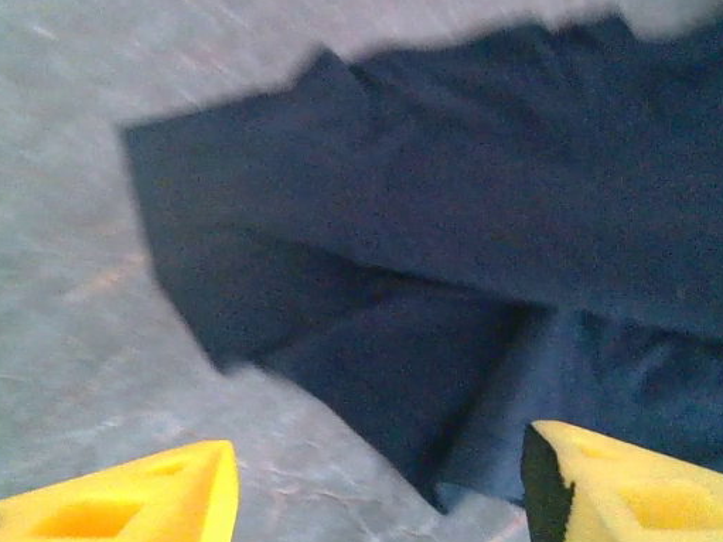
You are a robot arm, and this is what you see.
[request] Is it the case that point column 610, row 101 is closer to the camera than point column 696, row 256?
[reply] no
